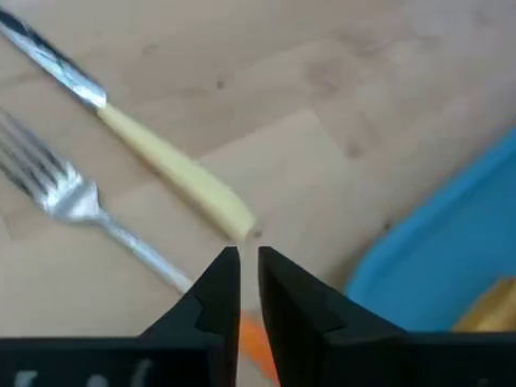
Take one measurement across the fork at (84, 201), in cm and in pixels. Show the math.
Physical size ≈ 2.3 cm
Edges: (68, 222), (97, 187)
Size in pixels = sqrt((97 - 68)^2 + (222 - 187)^2) = 45 px
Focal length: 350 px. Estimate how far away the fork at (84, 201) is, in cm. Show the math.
Distance = focal length * physical size / size in pixels = 350 * 2.3 / 45 = 17.9 cm
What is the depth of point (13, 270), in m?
0.160
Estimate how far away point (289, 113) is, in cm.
22.4
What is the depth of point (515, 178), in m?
0.243
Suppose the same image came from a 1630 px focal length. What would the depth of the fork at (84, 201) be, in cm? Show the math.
Distance = focal length * physical size / size in pixels = 1630 * 2.3 / 45 = 83.3 cm
